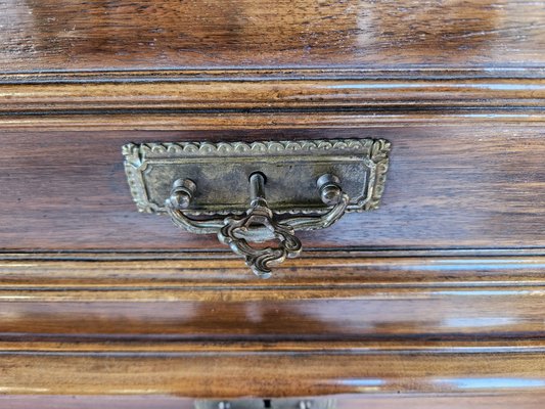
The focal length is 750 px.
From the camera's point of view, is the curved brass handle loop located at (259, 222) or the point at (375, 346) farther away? the point at (375, 346)
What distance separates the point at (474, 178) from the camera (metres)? 0.290 metres
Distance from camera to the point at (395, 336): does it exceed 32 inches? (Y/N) N
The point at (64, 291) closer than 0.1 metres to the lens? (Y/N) N
